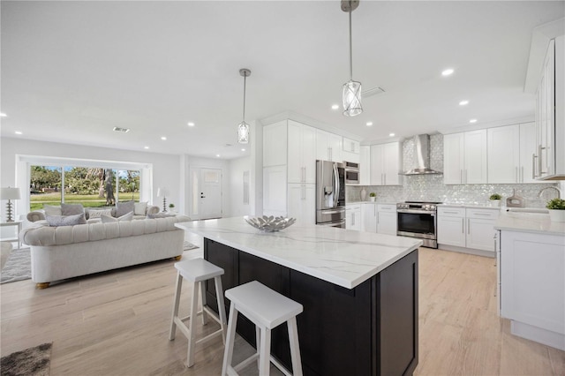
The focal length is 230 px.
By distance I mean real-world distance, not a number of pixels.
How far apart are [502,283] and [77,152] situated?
8.95 meters

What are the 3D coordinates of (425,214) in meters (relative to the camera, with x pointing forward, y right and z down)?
(4.74, 2.93, 0.55)

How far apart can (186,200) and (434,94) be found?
7.75 meters

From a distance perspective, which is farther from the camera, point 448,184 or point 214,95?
point 448,184

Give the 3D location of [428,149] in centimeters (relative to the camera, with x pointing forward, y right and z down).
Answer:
(517, 325, -86)

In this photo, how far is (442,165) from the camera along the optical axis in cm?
505

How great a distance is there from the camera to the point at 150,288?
2920 millimetres

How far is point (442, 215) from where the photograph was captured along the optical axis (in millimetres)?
4523

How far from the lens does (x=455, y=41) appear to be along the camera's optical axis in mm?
1938

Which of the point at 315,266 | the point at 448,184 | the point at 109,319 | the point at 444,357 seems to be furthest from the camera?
the point at 448,184

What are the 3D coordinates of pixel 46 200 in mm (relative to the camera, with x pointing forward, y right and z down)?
(6305, -6418, 348)

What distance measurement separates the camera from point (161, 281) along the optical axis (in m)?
3.14

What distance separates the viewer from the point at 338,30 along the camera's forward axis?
1797 millimetres

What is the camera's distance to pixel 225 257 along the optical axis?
2.11 m

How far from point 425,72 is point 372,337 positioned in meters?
2.58

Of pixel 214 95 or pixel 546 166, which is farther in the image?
pixel 214 95

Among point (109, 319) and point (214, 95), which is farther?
point (214, 95)

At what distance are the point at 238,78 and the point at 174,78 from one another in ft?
2.41

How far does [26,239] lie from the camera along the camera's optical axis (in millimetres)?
2846

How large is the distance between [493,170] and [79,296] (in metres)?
6.65

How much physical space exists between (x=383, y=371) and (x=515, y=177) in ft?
15.4

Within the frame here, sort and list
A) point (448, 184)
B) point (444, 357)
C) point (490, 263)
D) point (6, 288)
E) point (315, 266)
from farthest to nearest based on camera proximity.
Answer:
point (448, 184)
point (490, 263)
point (6, 288)
point (444, 357)
point (315, 266)

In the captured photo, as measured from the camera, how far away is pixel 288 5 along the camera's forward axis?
5.13 ft
